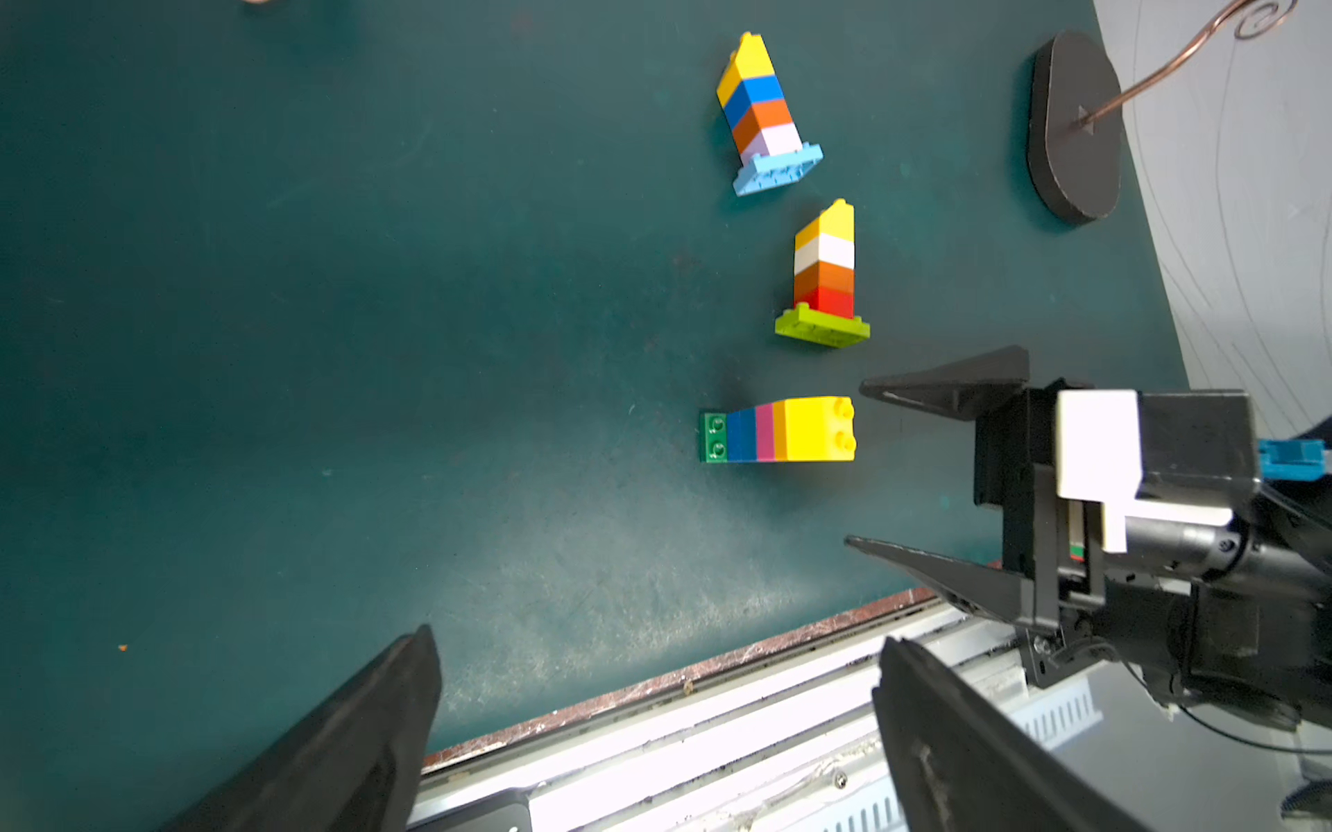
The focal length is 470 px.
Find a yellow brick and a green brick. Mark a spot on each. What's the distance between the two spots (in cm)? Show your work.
Yellow brick: pixel (812, 423), depth ≈ 25.3 cm
Green brick: pixel (710, 420), depth ≈ 31.7 cm
Difference in the image plane ≈ 4.9 cm
Depth difference = 31.7 - 25.3 = 6.4 cm
Total distance = sqrt(difference in the image plane^2 + depth difference^2) = sqrt(4.9^2 + 6.4^2) = 8.1 cm
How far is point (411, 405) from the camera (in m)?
0.27
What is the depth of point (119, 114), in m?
0.24
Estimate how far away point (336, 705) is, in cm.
7.4
